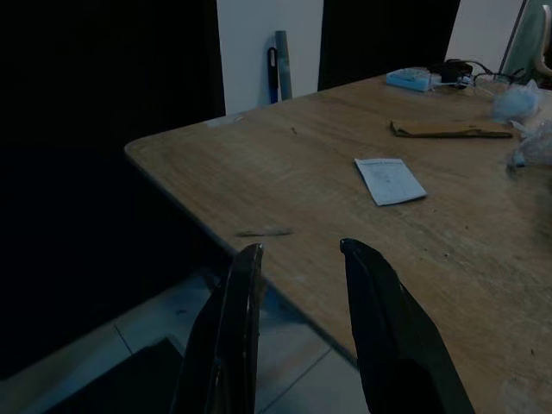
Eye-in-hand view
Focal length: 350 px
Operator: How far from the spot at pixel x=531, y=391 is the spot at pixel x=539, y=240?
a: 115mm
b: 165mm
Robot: b
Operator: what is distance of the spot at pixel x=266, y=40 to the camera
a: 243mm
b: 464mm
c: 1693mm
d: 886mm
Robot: d
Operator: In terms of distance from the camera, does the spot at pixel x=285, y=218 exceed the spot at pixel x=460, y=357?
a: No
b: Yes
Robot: b
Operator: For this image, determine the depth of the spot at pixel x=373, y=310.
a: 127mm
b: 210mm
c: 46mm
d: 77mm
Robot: d
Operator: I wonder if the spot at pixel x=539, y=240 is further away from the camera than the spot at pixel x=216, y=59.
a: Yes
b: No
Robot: b
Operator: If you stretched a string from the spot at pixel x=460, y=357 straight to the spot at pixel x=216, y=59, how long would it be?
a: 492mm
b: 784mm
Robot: b
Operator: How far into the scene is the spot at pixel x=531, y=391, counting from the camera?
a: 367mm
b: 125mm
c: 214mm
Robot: c
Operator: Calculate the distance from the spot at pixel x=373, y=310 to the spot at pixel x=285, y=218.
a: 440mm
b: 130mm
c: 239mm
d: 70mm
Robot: c
